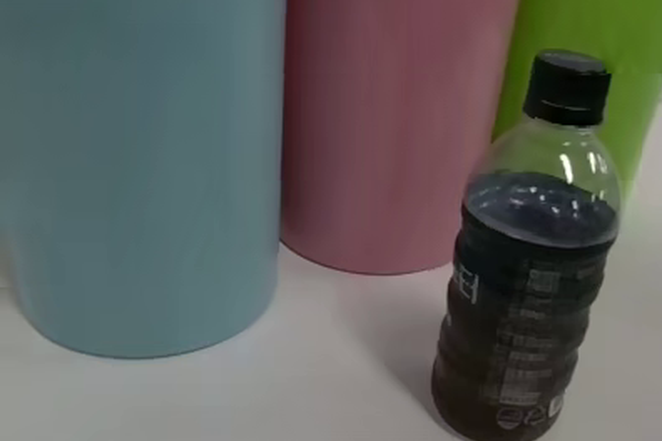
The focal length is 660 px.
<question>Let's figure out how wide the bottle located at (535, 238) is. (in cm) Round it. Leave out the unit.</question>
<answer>6</answer>
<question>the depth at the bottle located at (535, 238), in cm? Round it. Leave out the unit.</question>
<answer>26</answer>
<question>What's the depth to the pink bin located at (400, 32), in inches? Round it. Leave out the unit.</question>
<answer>14</answer>
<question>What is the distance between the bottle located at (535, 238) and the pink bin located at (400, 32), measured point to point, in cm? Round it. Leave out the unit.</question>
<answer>16</answer>
